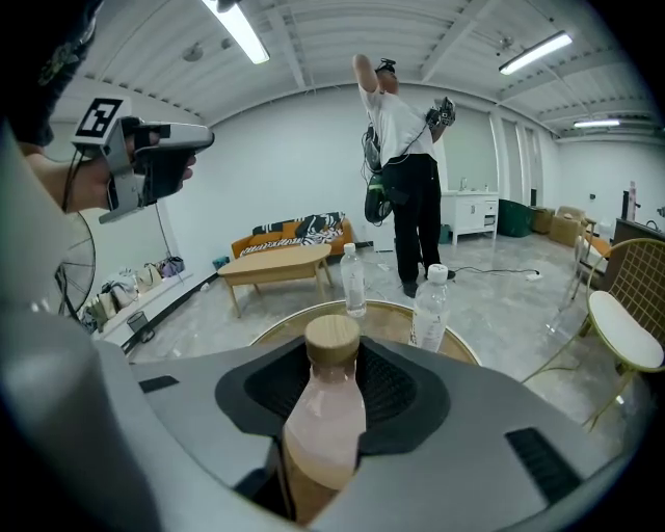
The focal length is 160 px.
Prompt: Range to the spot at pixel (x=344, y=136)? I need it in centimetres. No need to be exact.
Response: 206 centimetres.

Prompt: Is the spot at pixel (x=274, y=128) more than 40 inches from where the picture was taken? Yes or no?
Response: Yes.

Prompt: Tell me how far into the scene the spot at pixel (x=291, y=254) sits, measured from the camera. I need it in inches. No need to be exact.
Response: 51 inches.

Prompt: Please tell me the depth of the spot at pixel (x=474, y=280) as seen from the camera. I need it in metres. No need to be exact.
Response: 1.20 metres.

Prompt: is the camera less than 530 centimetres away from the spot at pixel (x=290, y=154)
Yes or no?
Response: Yes.

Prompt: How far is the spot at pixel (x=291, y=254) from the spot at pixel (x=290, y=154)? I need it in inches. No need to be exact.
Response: 75 inches.

